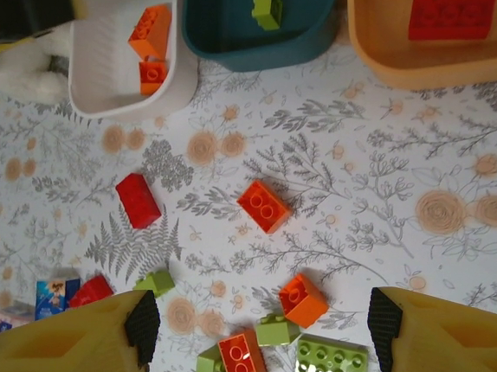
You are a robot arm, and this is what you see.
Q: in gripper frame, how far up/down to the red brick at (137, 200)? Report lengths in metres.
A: 0.127 m down
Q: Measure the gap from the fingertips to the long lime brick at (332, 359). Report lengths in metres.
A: 0.256 m
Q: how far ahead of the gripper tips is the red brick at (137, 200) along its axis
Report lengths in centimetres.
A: 28.7 cm
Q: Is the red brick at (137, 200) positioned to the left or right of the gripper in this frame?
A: left
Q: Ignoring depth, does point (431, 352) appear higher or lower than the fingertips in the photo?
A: lower
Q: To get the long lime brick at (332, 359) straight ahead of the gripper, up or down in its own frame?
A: down
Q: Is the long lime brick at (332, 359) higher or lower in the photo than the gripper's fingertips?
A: lower
